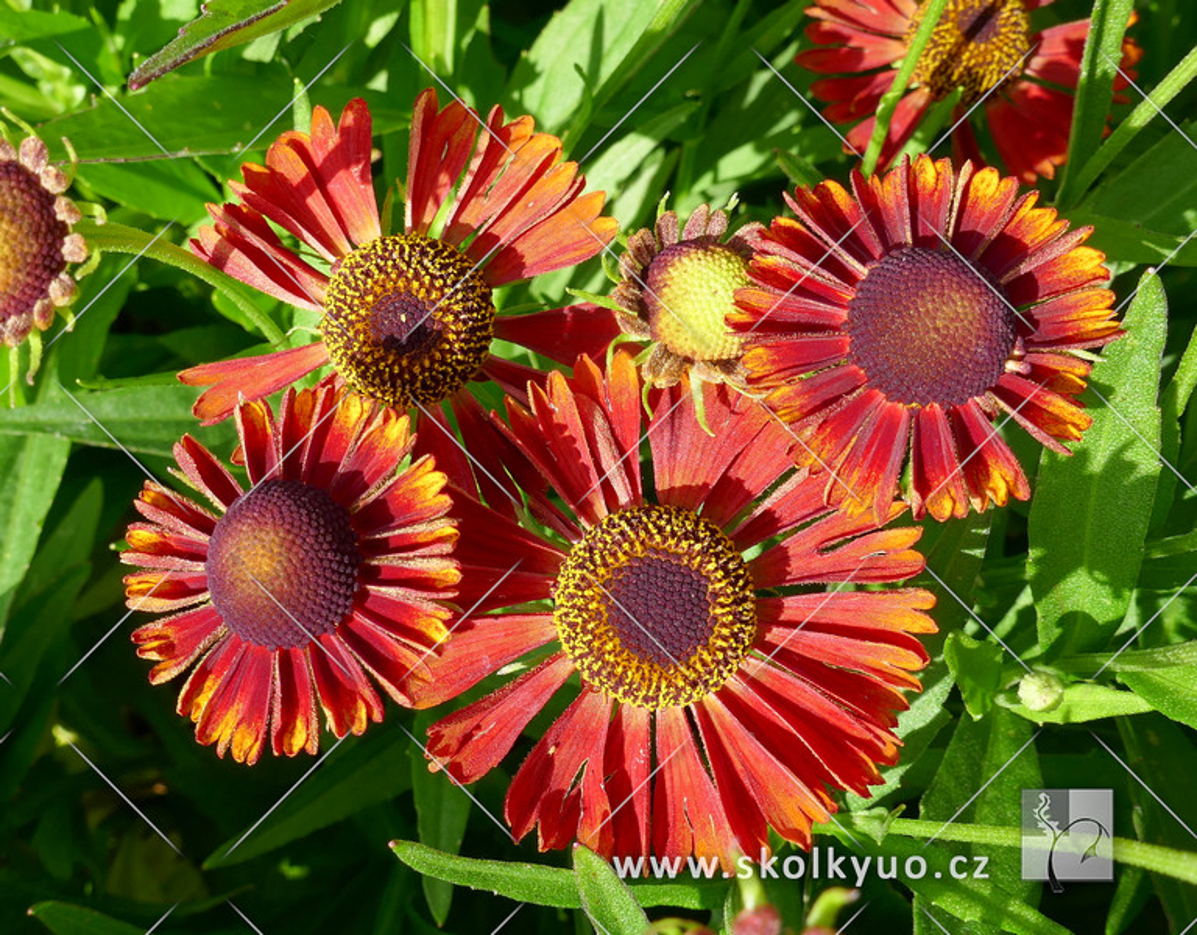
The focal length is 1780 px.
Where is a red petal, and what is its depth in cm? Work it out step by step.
Location: (250, 379)
Opposite edges: (192, 407), (328, 352)
Size in the image = sqrt((328 - 192)**2 + (407 - 352)**2) = 147 px
True size ~ 1.6 cm
Depth = focal length * true size / size in the image = 1780 * 1.6 / 147 = 19.4 cm
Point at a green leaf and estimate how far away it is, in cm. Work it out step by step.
Location: (1102, 493)
Opposite edges: (1062, 649), (1155, 278)
Size in the image = sqrt((1155 - 1062)**2 + (649 - 278)**2) = 382 px
True size ~ 4.0 cm
Depth = focal length * true size / size in the image = 1780 * 4.0 / 382 = 18.6 cm
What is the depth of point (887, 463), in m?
0.173
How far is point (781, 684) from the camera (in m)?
0.188
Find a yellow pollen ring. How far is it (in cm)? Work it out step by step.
Location: (655, 606)
Opposite edges: (585, 536), (727, 678)
Size in the image = sqrt((727 - 585)**2 + (678 - 536)**2) = 201 px
True size ~ 2.1 cm
Depth = focal length * true size / size in the image = 1780 * 2.1 / 201 = 18.6 cm
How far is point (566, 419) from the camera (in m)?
0.181
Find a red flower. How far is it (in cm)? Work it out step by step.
Location: (669, 624)
Opposite edges: (477, 413), (833, 811)
Size in the image = sqrt((833 - 477)**2 + (811 - 413)**2) = 534 px
True size ~ 5.6 cm
Depth = focal length * true size / size in the image = 1780 * 5.6 / 534 = 18.7 cm
